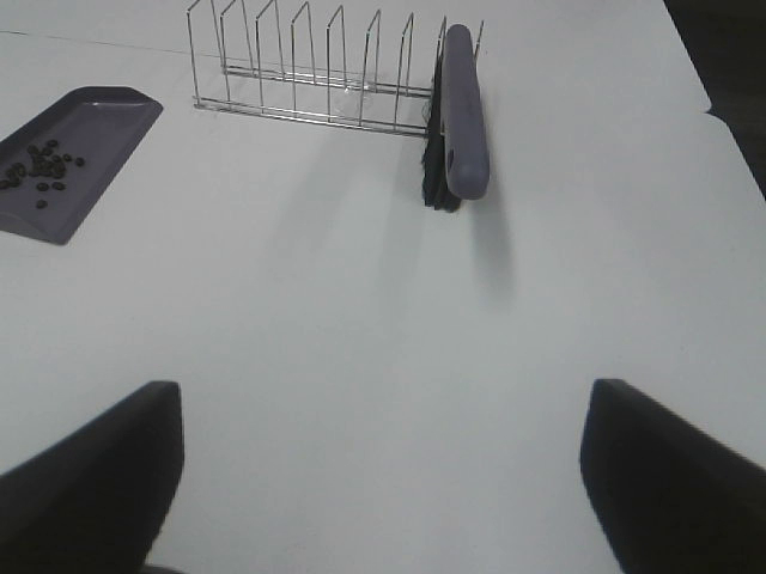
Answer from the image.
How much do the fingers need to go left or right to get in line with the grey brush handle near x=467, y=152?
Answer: Something like 0.066 meters right.
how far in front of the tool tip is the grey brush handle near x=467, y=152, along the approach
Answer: Roughly 0.318 meters ahead of the tips.
